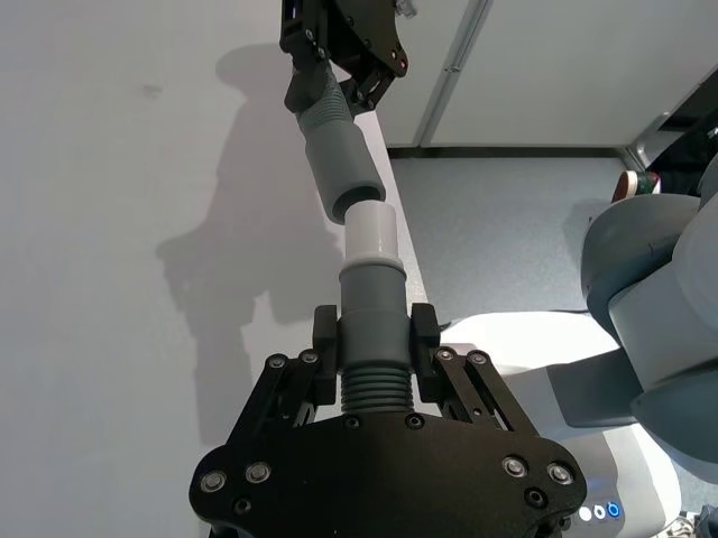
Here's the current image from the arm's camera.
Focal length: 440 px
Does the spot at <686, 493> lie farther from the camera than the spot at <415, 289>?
Yes.
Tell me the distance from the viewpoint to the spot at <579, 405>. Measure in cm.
76 cm.
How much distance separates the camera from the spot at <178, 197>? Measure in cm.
32 cm.
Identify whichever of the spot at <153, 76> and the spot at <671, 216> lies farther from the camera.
The spot at <671, 216>.
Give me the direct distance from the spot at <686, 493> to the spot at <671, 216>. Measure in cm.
114 cm.
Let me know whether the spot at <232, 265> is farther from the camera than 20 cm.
Yes.
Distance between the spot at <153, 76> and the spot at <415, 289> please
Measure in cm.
31 cm.
